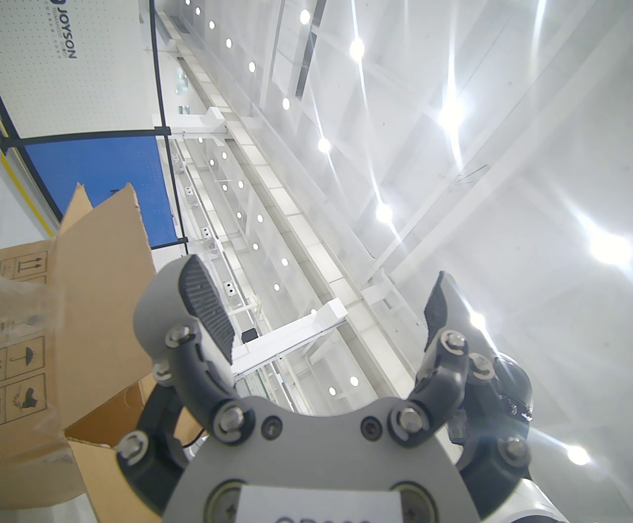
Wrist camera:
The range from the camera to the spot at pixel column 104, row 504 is 0.16 m.
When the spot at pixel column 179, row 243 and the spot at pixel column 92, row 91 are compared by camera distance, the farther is the spot at pixel column 179, row 243.
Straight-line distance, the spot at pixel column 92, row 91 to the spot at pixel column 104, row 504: 2.42 m.
